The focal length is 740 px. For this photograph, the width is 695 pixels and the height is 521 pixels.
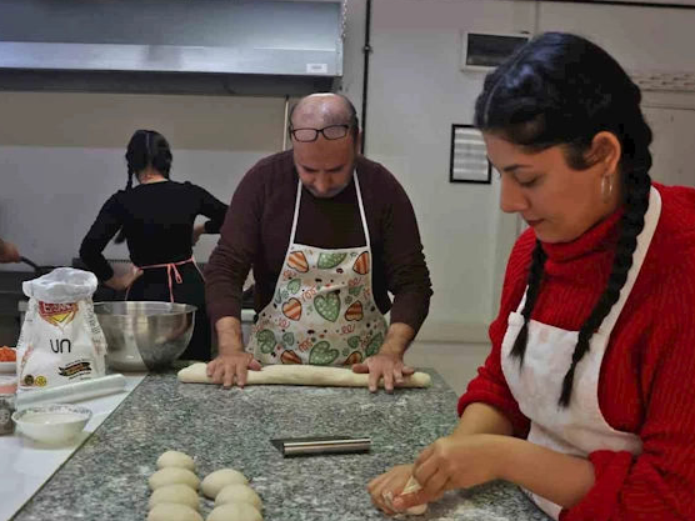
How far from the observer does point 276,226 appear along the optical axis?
73.5 inches

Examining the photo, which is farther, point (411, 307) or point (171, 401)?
point (411, 307)

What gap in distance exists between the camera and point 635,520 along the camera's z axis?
2.67 ft

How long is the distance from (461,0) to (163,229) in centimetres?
205

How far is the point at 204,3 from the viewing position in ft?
10.4

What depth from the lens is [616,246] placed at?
2.95 ft

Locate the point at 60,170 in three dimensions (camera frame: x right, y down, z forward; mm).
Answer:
(-1434, -450, 3629)

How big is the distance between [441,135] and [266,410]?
2.69m

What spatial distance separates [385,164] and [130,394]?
257cm

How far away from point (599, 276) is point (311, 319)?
100cm

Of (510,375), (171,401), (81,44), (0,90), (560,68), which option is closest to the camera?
(560,68)

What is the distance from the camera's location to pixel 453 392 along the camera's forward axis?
1.55 m

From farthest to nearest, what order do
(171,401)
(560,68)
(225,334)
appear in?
(225,334)
(171,401)
(560,68)

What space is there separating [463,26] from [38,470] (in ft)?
10.9

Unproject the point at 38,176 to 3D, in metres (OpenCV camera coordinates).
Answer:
(-1.55, -0.42, 3.62)

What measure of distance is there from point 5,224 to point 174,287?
1.45m

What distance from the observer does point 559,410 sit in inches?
38.9

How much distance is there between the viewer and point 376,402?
143 centimetres

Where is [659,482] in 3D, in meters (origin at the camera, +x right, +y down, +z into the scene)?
(0.33, 0.24, 0.80)

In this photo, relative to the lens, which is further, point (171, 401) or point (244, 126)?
point (244, 126)

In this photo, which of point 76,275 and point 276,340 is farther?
point 276,340

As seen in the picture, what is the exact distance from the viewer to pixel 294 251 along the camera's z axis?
1.85 metres

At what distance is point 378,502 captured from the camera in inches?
35.2
